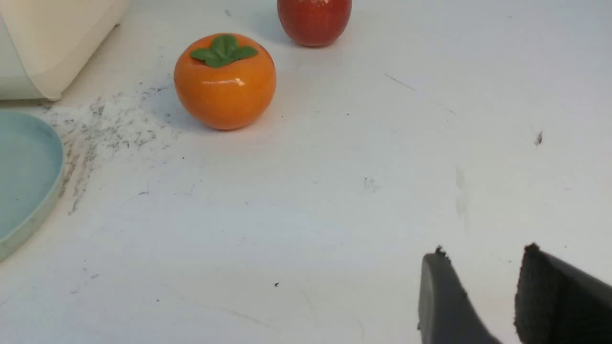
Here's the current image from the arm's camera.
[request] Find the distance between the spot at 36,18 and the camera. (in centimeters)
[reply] 33.6 centimeters
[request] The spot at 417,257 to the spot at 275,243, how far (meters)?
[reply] 0.089 meters
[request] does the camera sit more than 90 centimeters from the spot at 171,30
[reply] No
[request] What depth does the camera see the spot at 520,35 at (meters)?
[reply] 0.487 meters
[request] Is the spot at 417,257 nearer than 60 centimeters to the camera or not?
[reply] Yes
